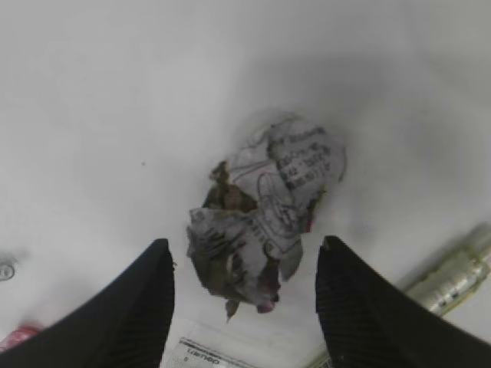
Edge to edge, the crumpled paper wad spans 3.4 cm.
